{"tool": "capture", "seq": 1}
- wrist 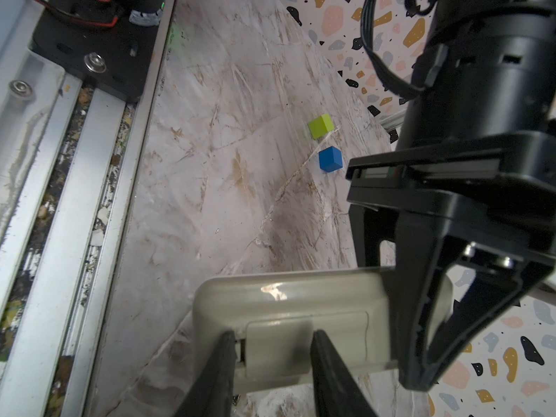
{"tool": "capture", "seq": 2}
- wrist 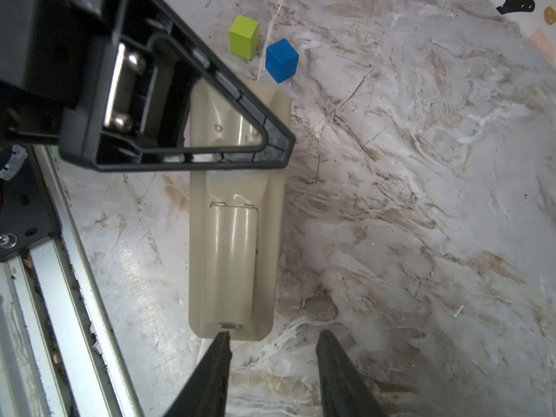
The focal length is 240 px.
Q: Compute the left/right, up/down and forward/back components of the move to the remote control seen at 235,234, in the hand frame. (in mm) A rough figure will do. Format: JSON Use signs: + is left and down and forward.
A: {"left_mm": 18, "down_mm": -24, "forward_mm": 37}
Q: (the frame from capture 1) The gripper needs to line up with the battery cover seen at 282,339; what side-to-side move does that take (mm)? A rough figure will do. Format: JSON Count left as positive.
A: {"left_mm": -4}
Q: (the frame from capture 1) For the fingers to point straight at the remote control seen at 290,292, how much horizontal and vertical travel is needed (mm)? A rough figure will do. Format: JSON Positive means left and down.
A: {"left_mm": -8, "down_mm": -11}
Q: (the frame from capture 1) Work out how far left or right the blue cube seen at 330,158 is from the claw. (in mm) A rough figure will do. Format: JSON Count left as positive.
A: {"left_mm": -100}
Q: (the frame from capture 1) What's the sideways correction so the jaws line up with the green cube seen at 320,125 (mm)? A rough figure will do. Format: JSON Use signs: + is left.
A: {"left_mm": -85}
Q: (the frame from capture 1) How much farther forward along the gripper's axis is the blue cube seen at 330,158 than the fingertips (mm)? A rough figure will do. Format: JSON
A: {"result_mm": 340}
